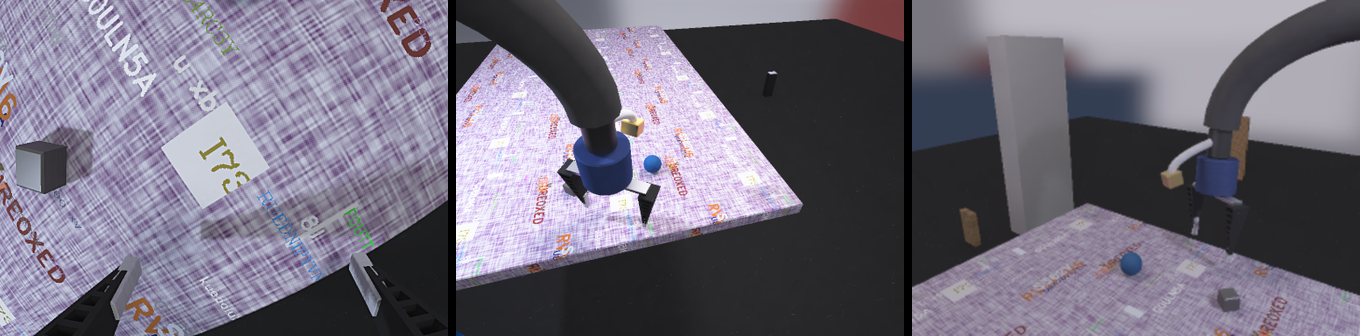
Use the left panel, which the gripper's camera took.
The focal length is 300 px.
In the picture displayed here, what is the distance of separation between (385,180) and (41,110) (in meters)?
0.212

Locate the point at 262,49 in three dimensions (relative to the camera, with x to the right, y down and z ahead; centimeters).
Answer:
(1.9, -5.9, 14.3)

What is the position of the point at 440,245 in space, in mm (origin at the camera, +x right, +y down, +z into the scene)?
(859, 308, 957)

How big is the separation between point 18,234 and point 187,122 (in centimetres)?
16.6

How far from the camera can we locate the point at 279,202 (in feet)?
0.520

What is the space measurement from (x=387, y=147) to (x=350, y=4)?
78 mm

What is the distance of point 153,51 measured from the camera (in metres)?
0.152

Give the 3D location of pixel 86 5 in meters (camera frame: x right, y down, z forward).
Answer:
(-0.084, -0.098, 0.152)

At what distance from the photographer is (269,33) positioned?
141 millimetres

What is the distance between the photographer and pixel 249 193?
0.160 m

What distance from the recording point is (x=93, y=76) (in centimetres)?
16.0

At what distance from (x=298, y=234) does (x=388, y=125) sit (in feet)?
0.251

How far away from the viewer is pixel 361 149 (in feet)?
0.478

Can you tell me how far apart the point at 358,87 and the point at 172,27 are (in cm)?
10.2

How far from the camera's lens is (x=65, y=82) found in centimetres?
16.4

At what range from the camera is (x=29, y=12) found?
6.22 inches

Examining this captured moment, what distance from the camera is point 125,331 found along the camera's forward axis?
0.648 feet
